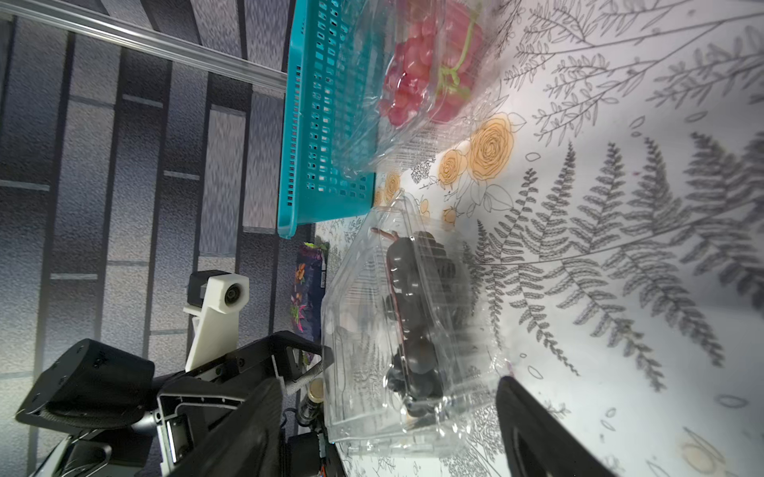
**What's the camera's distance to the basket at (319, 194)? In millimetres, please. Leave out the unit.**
311

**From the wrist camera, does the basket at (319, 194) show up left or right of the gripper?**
left

